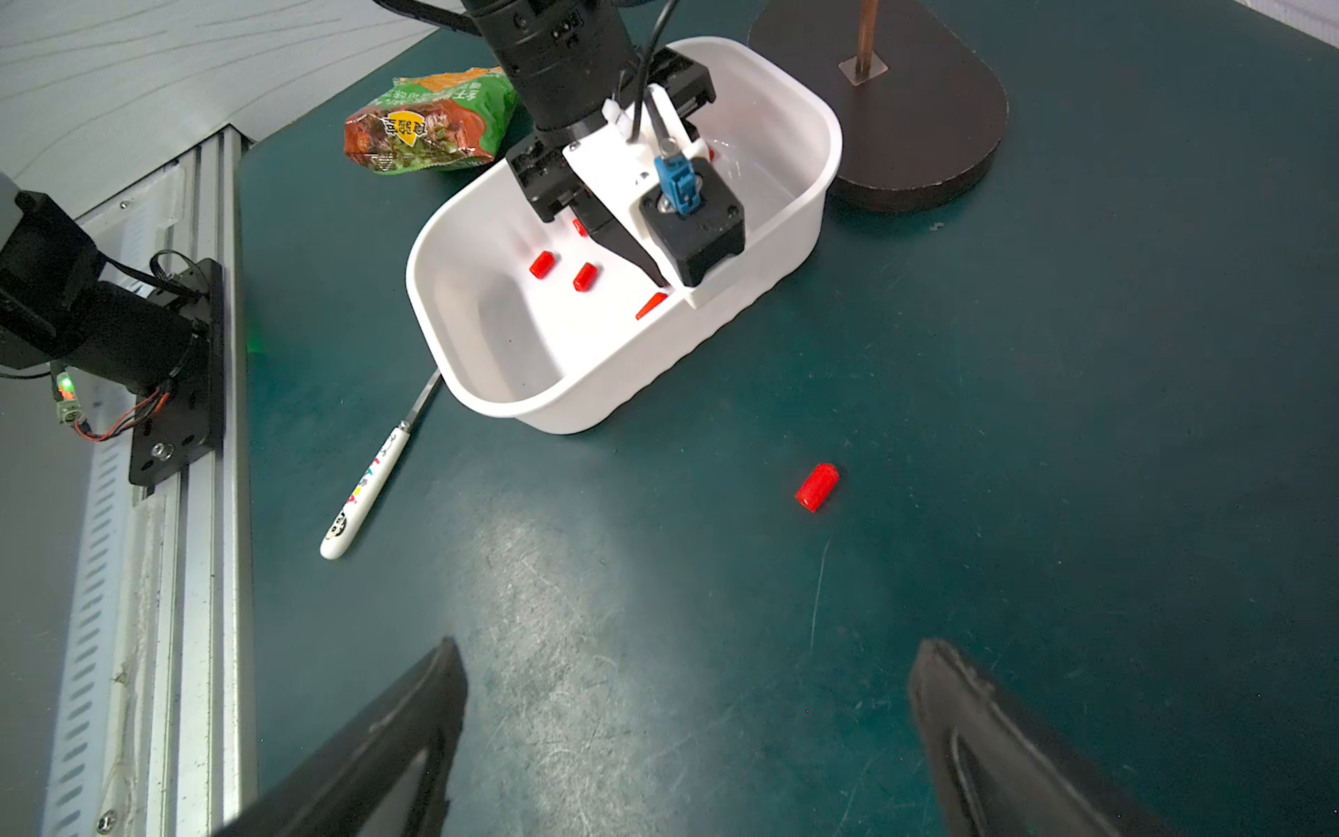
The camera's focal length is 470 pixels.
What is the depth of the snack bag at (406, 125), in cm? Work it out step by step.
Physical size ≈ 12.7 cm
Opposite edges: (344, 133), (512, 112)
Apparent size = √((512 − 344)² + (133 − 112)²) = 169 px
Depth = focal length × physical size / apparent size = 470 × 12.7 / 169 = 35.3 cm
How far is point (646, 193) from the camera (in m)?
0.19
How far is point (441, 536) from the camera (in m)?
0.29
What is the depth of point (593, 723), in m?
0.23
